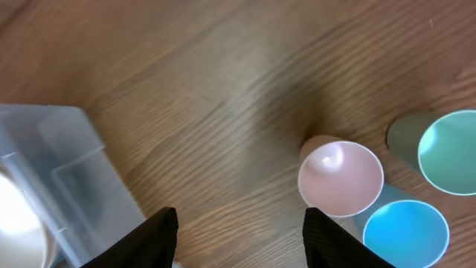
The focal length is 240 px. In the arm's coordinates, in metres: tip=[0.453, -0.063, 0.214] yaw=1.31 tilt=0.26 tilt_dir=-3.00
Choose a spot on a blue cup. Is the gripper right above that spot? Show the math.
Blue cup: at (405, 232)
Where the gripper would land: (254, 128)
Offset right in the image ≈ 0.168 m
Offset up in the image ≈ -0.100 m
Image right, in the arm's axes = (cos(yaw), sin(yaw)) = (cos(1.31), sin(1.31)) = (0.258, 0.966)
Image up, in the arm's axes = (-sin(yaw), cos(yaw)) = (-0.966, 0.258)
Move = offset right × image right + offset up × image up = 0.168 × (0.258, 0.966) + (-0.100) × (-0.966, 0.258) = (0.140, 0.136) m
Target = tip + move = (0.453, -0.063) + (0.140, 0.136) = (0.593, 0.073) m
Length of the move = √(0.140² + 0.136²) = 0.195 m
Lined up (within 0.02 m)? 0.195 ≥ 0.02, so no
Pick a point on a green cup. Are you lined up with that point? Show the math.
Green cup: at (450, 152)
Where the gripper would land: (254, 128)
Offset right in the image ≈ 0.215 m
Offset up in the image ≈ -0.016 m
Image right, in the arm's axes = (cos(yaw), sin(yaw)) = (cos(1.31), sin(1.31)) = (0.258, 0.966)
Image up, in the arm's axes = (-sin(yaw), cos(yaw)) = (-0.966, 0.258)
Move = offset right × image right + offset up × image up = 0.215 × (0.258, 0.966) + (-0.016) × (-0.966, 0.258) = (0.071, 0.204) m
Target = tip + move = (0.453, -0.063) + (0.071, 0.204) = (0.524, 0.141) m
Length of the move = √(0.071² + 0.204²) = 0.216 m
Lined up (within 0.02 m)? 0.216 ≥ 0.02, so no
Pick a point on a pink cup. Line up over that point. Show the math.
Pink cup: at (341, 179)
Where the gripper would land: (254, 128)
Offset right in the image ≈ 0.103 m
Offset up in the image ≈ -0.051 m
Image right, in the arm's axes = (cos(yaw), sin(yaw)) = (cos(1.31), sin(1.31)) = (0.258, 0.966)
Image up, in the arm's axes = (-sin(yaw), cos(yaw)) = (-0.966, 0.258)
Move = offset right × image right + offset up × image up = 0.103 × (0.258, 0.966) + (-0.051) × (-0.966, 0.258) = (0.076, 0.086) m
Target = tip + move = (0.453, -0.063) + (0.076, 0.086) = (0.529, 0.023) m
Length of the move = √(0.076² + 0.086²) = 0.115 m
Already lined up (within 0.02 m)? 0.115 ≥ 0.02, so no
